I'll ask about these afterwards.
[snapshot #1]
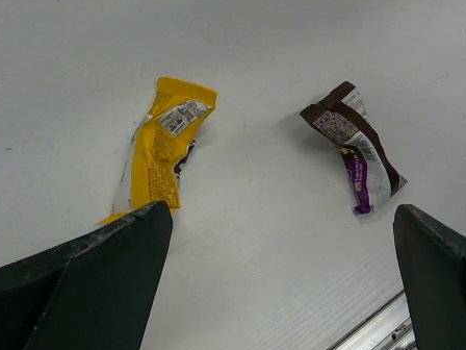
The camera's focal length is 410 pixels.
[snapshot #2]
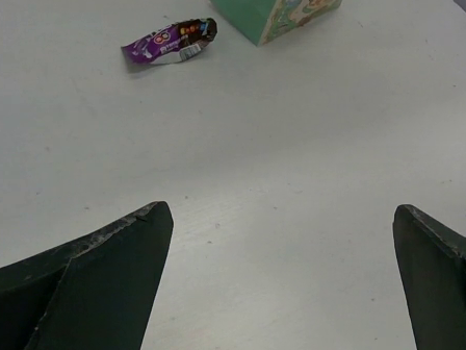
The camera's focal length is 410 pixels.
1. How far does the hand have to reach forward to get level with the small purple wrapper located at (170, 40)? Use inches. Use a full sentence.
Ignoring sideways offset, the small purple wrapper located at (170, 40) is ahead of the fingertips along the tool axis by 14.2 inches.
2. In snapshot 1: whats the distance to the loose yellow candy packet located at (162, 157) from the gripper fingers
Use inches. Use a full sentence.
Measured from the fingertips, the loose yellow candy packet located at (162, 157) is 7.7 inches away.
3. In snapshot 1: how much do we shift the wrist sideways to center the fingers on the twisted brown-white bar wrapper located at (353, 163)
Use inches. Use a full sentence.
The arm's lateral step to align the jaws with the twisted brown-white bar wrapper located at (353, 163) is 2.3 inches right.
